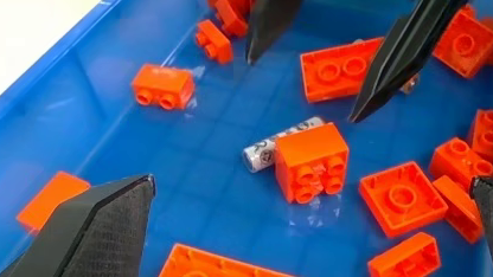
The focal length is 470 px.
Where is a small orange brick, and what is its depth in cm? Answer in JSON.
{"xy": [311, 162], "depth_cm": 20.5}
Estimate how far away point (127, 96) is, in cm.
26.3
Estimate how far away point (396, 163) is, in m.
0.236
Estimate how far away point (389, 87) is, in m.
0.209
